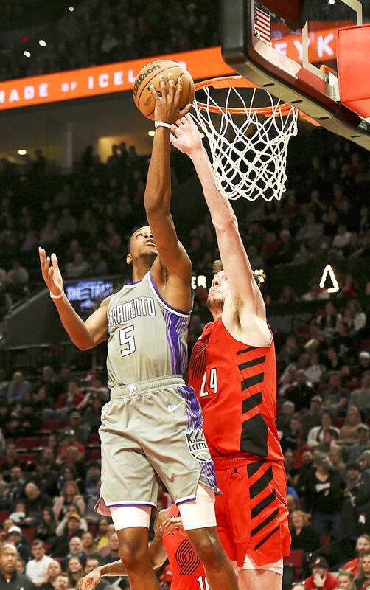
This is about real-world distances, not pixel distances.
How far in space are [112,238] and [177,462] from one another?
15000 mm

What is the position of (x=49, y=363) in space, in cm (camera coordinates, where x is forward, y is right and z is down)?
(1647, -258, 129)

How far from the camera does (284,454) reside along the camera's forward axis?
416 inches

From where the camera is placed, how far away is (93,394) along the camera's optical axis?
14492mm

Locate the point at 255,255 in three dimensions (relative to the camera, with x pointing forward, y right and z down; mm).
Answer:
(15539, 1260, -706)

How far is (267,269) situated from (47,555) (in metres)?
6.65

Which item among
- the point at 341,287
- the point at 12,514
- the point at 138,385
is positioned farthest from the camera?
the point at 341,287

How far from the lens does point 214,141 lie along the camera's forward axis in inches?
203

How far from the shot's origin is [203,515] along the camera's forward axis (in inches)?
146

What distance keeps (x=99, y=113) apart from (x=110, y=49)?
5.55 feet

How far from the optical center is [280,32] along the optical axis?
4.24 m

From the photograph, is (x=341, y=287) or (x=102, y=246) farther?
(x=102, y=246)

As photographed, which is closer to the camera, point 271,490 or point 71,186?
point 271,490

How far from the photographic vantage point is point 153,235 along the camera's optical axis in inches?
153

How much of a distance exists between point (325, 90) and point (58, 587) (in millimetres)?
6643

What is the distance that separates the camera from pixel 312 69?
449 cm

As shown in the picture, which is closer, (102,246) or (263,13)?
(263,13)

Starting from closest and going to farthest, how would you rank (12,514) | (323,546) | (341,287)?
(323,546) → (12,514) → (341,287)

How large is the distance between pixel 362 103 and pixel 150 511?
2.35 metres

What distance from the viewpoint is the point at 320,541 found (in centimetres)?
909

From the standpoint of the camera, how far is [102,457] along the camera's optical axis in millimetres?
3904

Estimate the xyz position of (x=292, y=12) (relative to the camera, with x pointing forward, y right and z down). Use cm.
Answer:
(426, 53, -138)

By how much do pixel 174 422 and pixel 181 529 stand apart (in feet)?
1.96
